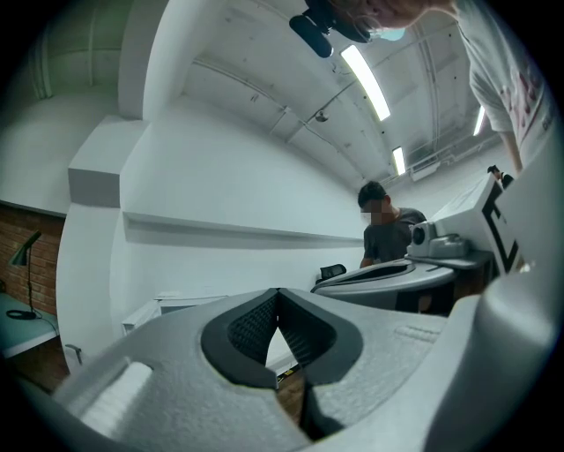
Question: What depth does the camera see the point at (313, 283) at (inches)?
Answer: Its depth is about 59.8 in.

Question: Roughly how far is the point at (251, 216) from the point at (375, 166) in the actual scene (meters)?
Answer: They're about 3.705 m apart.

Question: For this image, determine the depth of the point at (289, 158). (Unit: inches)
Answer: Maybe 74.2 in.

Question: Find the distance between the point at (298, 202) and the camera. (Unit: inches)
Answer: Close to 62.8 in.

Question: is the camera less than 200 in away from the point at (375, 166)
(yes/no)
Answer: yes

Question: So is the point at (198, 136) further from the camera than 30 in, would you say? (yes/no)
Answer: yes

